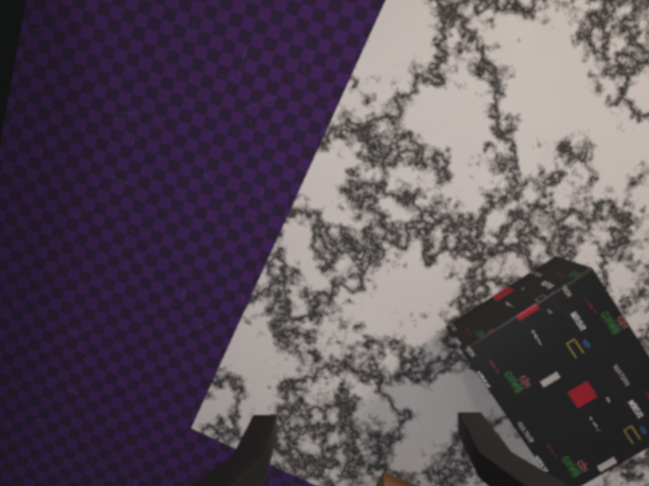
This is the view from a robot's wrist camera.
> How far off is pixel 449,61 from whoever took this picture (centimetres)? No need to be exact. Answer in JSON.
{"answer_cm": 29}
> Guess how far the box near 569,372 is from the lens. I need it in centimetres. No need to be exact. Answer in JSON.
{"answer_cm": 27}
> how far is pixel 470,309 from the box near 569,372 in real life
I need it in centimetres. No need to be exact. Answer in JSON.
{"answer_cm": 8}
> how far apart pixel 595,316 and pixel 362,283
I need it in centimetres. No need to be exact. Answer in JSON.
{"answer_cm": 16}
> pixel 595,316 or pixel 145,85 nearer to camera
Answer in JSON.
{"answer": "pixel 595,316"}
